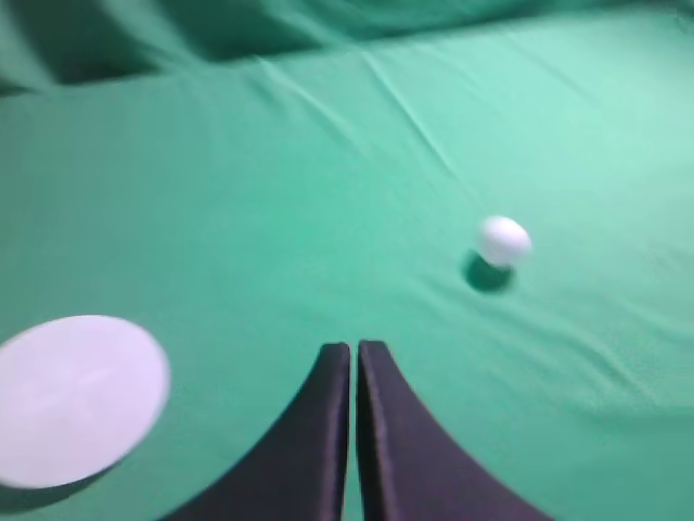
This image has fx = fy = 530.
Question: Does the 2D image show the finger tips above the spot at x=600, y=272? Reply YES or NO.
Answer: NO

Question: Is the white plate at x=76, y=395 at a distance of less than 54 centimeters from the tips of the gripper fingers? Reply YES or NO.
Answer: YES

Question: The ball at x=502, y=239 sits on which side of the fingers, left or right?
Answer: Right

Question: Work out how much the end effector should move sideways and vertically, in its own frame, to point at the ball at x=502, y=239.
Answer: 5 inches to the right, 3 inches down

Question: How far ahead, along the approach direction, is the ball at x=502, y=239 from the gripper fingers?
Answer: 11 inches

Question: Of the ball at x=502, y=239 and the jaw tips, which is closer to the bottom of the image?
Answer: The jaw tips

